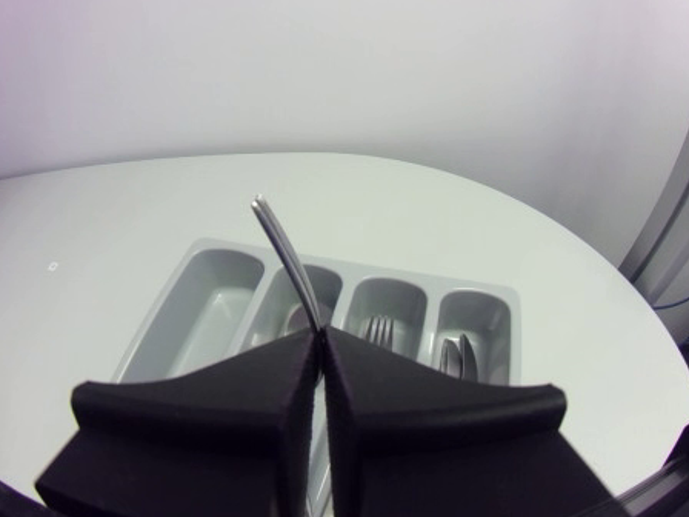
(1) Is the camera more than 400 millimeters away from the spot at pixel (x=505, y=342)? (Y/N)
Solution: N
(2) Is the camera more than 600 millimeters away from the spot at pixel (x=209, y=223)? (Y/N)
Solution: N
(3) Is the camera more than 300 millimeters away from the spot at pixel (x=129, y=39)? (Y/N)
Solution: Y
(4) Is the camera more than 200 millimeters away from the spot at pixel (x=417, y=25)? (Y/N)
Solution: Y
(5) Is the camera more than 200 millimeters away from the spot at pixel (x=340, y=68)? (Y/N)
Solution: Y
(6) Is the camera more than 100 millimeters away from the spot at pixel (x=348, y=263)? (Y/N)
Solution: Y
